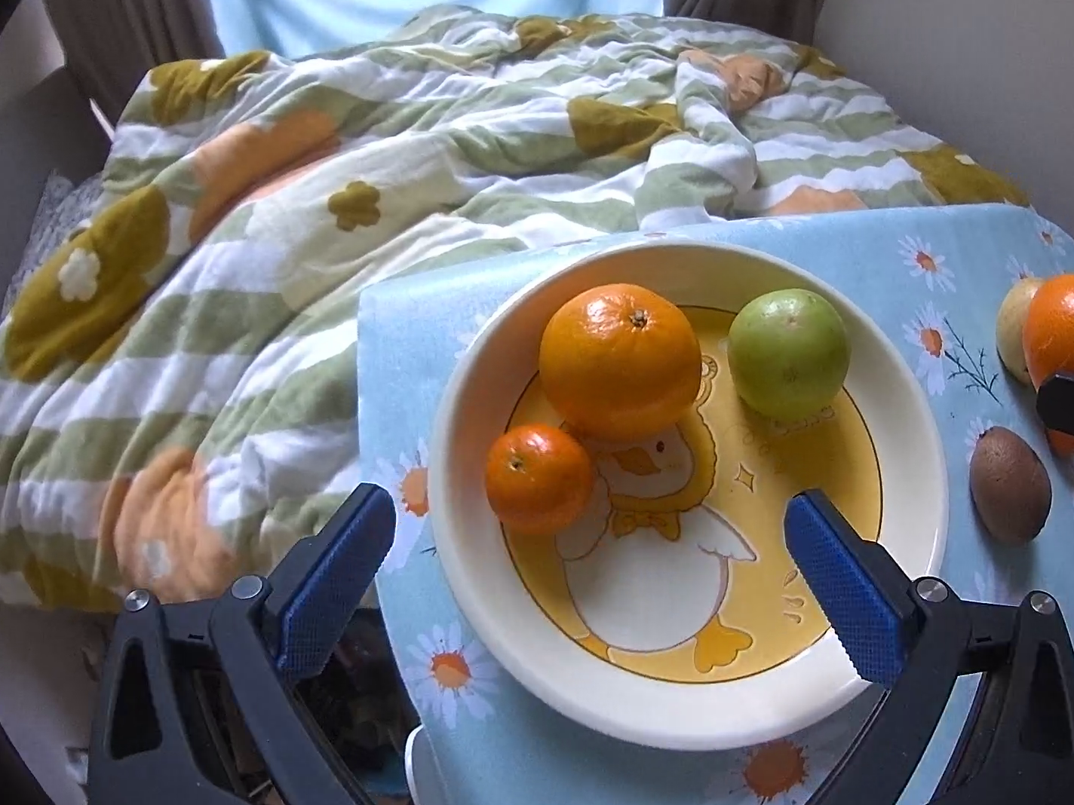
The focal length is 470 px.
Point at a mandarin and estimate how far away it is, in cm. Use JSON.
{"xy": [618, 349], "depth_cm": 14.6}
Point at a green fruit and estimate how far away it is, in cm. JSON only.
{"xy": [790, 346], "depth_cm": 15.6}
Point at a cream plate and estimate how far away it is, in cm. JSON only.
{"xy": [668, 621], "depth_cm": 14.2}
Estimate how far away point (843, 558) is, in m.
0.08
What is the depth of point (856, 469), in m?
0.17
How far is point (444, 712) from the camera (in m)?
0.12
